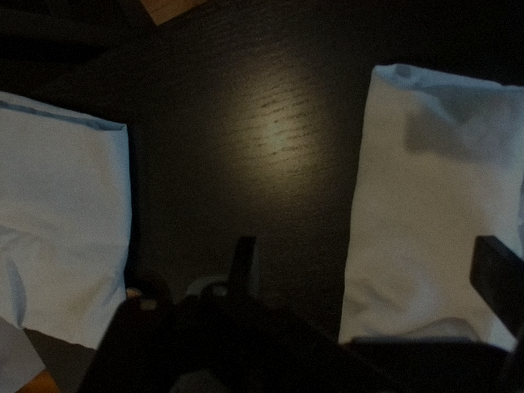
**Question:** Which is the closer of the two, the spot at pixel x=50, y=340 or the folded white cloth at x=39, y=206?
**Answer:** folded white cloth at x=39, y=206

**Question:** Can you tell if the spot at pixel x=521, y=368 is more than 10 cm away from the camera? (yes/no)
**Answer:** No

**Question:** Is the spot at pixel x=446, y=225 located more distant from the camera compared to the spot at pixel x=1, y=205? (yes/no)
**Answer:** No

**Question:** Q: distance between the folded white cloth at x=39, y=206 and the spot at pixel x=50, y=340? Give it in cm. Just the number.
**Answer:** 22.7

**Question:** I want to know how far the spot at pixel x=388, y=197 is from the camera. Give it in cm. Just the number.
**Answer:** 26.9

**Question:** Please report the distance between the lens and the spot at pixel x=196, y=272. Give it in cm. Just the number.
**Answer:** 39.5

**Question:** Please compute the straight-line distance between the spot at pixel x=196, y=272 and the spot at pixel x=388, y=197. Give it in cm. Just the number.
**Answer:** 20.9

